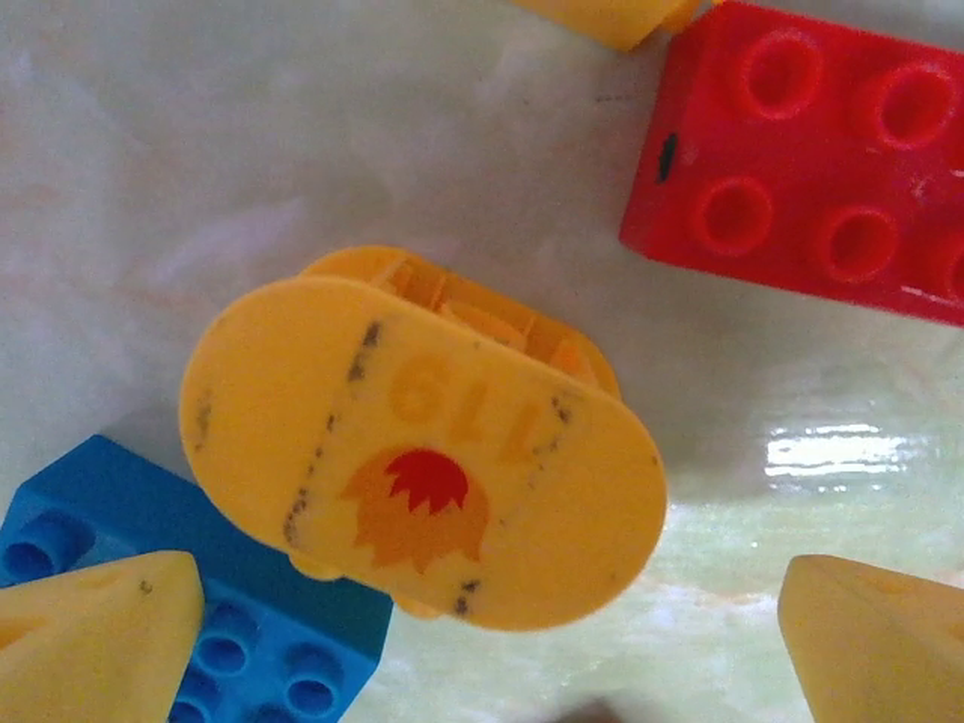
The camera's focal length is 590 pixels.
Query: Reading the picture like a line of English text, which of the blue brick near (286,622) or the red brick near (821,166) would you reach first?
Result: The blue brick.
Query: The arm must reach the blue brick near (286,622), starting from the red brick near (821,166); which direction across the image is that, left or right?
Result: Left.
